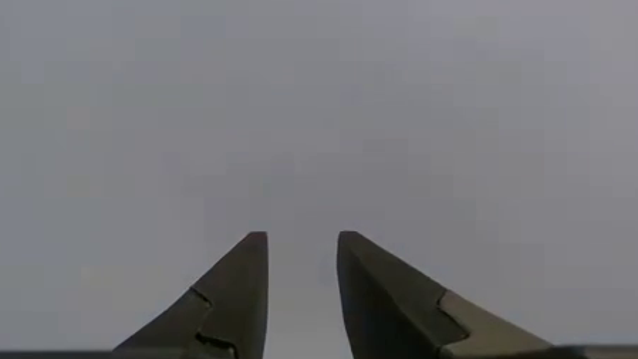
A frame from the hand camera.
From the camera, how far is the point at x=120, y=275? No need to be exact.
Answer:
Roughly 8 in from the viewpoint.
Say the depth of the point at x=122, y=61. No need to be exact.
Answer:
Roughly 8 in from the viewpoint.
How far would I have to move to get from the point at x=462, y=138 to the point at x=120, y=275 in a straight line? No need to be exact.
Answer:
Best guess: 7 in.
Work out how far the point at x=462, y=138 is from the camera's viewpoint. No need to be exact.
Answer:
Looks like 8 in.
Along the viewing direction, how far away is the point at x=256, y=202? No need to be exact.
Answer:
Roughly 8 in.
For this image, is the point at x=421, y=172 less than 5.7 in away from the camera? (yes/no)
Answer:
no
